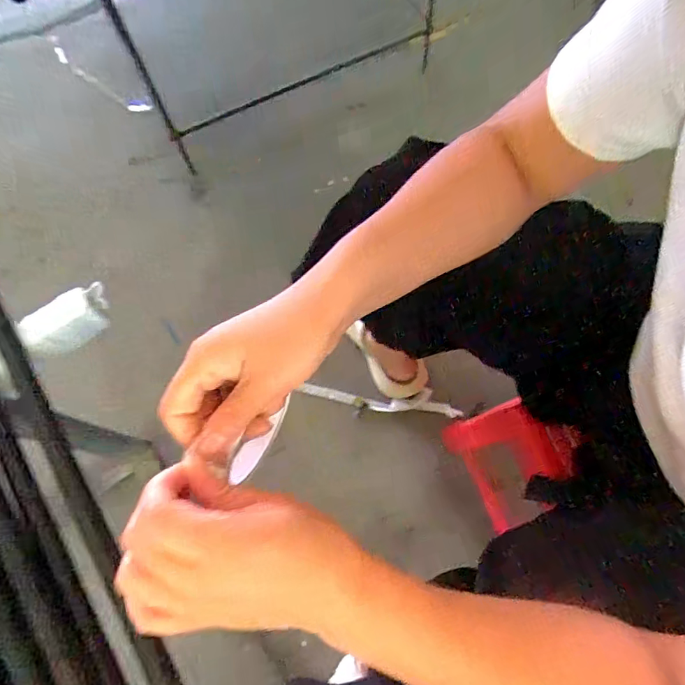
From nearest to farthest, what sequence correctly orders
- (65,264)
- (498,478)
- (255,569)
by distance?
(255,569), (498,478), (65,264)

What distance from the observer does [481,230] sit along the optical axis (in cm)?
35.5

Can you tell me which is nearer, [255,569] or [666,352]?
[255,569]

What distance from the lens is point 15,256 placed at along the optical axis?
933 millimetres

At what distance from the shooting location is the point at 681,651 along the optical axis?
256 mm

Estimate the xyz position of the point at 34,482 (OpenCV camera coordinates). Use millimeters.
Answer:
(-199, 91, 291)

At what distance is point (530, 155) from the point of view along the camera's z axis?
1.120 feet

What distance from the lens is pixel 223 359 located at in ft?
0.86

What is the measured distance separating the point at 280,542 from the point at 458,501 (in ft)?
2.15

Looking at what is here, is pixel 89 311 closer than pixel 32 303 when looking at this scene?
Yes

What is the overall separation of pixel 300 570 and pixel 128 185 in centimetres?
109.3

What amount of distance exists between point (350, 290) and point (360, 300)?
0.035 feet

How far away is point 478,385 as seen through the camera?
80.1 cm

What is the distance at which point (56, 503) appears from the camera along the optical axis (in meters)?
0.28

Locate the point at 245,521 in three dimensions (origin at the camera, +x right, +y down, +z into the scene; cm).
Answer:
(-4.8, 8.8, 22.1)

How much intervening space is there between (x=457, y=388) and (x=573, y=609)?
531 millimetres

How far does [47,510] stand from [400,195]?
1.036 ft

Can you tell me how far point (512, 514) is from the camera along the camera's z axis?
665mm

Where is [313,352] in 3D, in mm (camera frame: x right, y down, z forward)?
(-17, 7, 272)

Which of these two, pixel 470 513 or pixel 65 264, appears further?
pixel 65 264

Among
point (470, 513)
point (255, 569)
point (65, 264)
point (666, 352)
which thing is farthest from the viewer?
point (65, 264)

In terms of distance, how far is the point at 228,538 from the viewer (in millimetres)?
213

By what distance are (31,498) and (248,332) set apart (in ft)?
0.58
